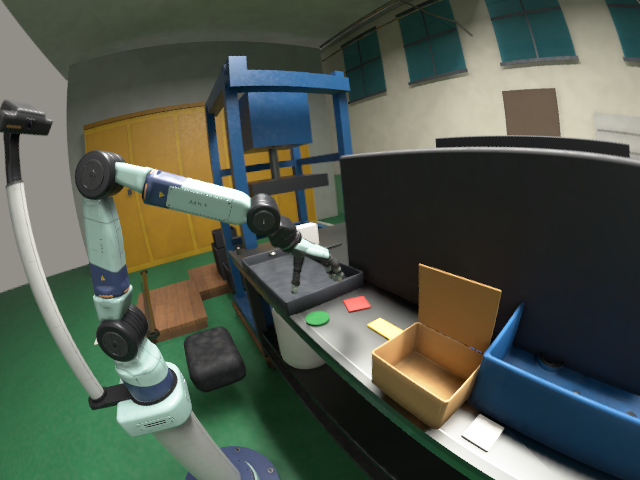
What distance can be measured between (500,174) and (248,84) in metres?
1.28

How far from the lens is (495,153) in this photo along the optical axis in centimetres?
41.6

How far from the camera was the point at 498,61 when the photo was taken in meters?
2.33

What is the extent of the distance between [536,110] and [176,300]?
4.92 metres

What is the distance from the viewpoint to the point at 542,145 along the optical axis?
57.5cm

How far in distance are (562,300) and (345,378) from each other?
52.2 centimetres

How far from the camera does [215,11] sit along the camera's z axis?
3.08 meters

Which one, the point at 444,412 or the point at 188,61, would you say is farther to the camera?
the point at 188,61

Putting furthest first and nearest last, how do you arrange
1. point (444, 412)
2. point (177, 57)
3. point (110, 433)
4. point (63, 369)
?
point (177, 57)
point (63, 369)
point (110, 433)
point (444, 412)

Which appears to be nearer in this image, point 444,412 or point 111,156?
point 444,412

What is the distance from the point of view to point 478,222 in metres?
0.49

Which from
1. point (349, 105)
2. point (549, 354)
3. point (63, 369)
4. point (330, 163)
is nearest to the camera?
point (549, 354)

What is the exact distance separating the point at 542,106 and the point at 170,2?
5702 mm

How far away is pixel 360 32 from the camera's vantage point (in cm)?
416.8

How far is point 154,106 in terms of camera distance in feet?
11.97

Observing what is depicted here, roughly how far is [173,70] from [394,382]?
221.61 inches

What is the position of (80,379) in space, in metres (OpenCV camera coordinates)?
(-0.635, 0.370, 0.395)

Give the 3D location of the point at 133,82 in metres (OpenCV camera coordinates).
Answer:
(-3.500, -2.956, 3.279)

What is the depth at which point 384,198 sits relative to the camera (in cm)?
73.2

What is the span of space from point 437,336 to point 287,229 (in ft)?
1.27

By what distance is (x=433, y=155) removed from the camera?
21.68 inches

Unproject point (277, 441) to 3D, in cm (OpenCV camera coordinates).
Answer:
(-22.3, 105.9, 104.9)

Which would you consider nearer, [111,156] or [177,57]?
[111,156]
